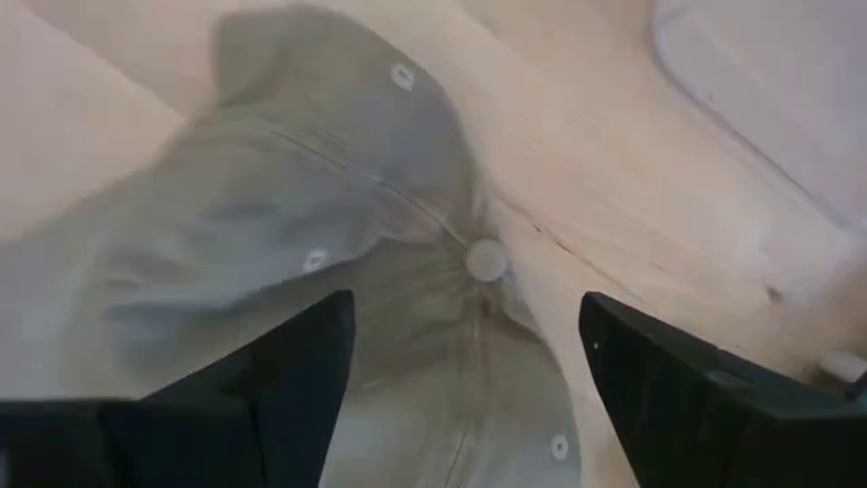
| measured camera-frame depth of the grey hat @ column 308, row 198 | 150 millimeters |
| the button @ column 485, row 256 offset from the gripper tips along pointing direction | 66 millimeters |
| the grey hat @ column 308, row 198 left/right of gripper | left |
